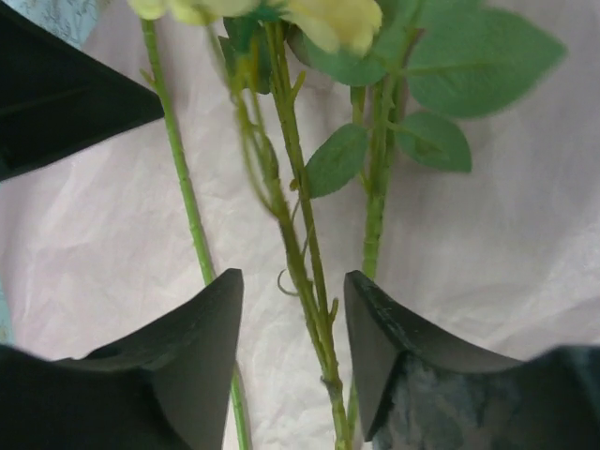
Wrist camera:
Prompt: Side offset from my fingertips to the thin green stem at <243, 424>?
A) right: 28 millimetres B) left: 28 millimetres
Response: B) left: 28 millimetres

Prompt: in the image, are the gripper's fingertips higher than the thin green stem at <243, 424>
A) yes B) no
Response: A) yes

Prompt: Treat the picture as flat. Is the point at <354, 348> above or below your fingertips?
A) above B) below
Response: B) below

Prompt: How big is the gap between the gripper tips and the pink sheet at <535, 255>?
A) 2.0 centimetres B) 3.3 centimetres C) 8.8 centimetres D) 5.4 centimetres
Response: C) 8.8 centimetres

